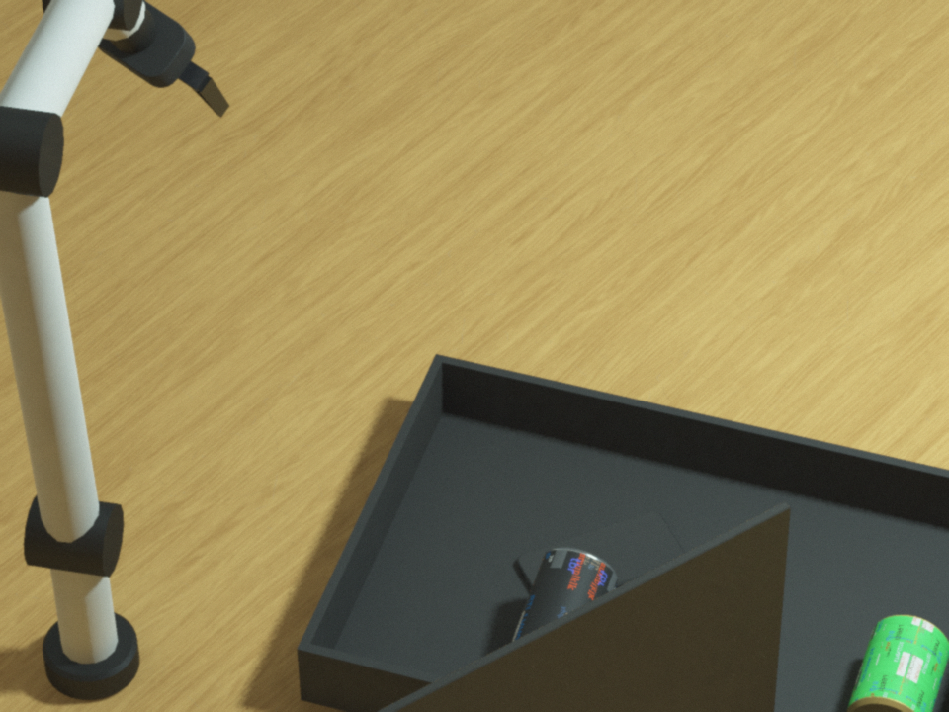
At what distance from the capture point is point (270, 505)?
3.360 m

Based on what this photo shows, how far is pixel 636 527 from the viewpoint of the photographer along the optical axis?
3319mm

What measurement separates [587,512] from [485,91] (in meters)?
0.641

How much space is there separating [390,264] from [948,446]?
62.3 centimetres

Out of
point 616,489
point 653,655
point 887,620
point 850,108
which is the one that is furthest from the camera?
point 850,108

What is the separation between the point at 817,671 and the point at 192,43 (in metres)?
0.826

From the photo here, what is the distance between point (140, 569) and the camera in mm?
3304

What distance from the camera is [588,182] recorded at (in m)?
3.685

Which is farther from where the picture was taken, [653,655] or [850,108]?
[850,108]

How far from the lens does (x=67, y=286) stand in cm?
358.2

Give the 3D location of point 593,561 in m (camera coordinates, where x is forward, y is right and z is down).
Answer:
(3.178, 0.111, 0.191)

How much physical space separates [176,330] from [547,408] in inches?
16.34

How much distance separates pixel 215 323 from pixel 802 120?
70.2 centimetres

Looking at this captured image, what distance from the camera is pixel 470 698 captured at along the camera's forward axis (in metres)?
2.657

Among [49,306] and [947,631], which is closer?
[49,306]

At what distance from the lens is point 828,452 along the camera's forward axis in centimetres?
330.4

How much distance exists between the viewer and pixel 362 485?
132.99 inches

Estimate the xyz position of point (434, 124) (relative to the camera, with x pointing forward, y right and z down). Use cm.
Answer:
(375.5, -4.4, -25.5)

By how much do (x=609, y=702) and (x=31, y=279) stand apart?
58.7 centimetres

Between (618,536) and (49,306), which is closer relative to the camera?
(49,306)

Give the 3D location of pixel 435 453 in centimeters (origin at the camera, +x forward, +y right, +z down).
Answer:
(340.3, -3.9, 9.7)

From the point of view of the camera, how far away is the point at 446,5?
3.898 meters

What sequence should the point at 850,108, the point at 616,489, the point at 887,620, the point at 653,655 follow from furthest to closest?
the point at 850,108 → the point at 616,489 → the point at 887,620 → the point at 653,655
